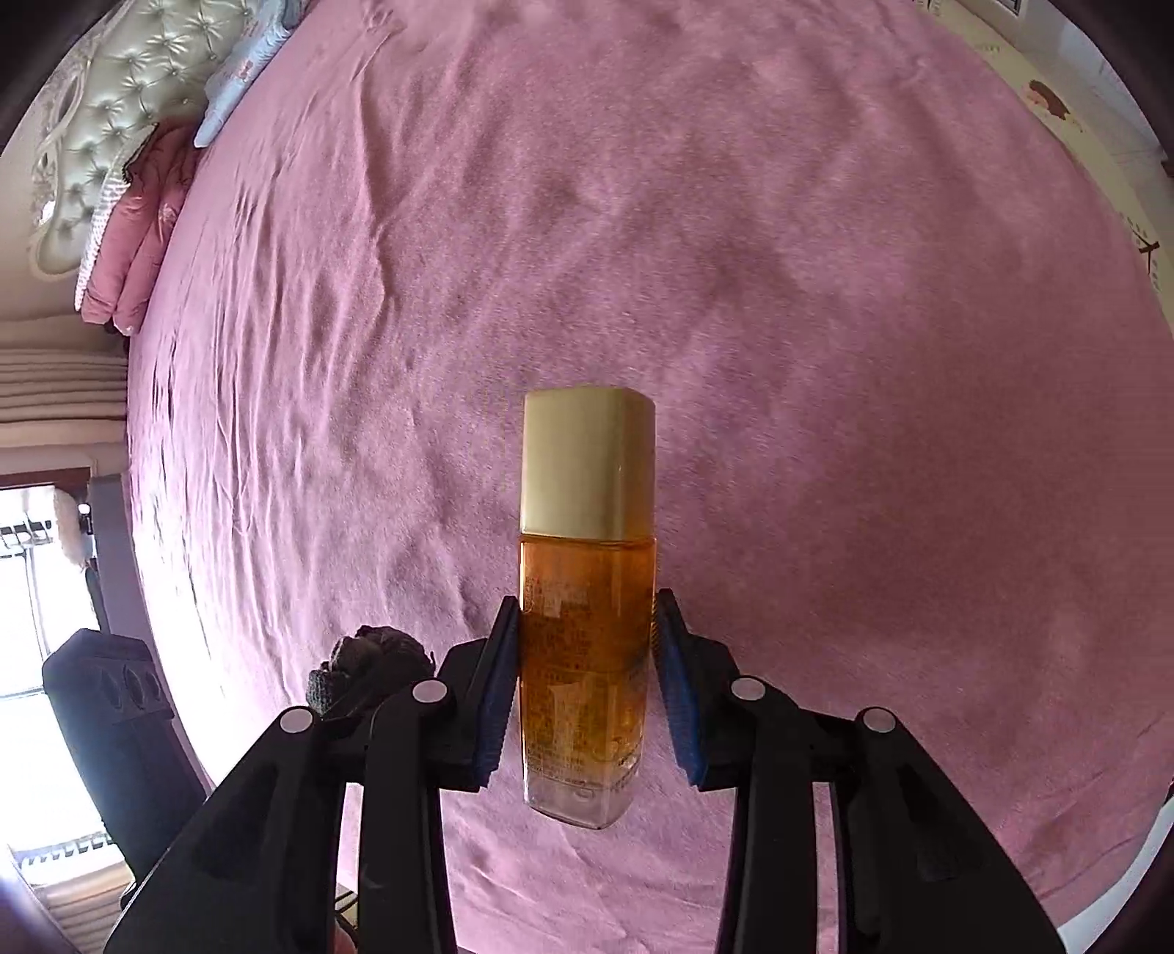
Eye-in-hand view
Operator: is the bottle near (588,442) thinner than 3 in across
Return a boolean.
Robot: true
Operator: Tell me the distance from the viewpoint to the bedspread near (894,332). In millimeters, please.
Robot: Maybe 119 mm.
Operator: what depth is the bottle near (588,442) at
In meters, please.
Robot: Around 0.100 m.
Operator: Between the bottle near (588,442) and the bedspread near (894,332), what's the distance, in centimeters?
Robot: Roughly 11.4 cm.
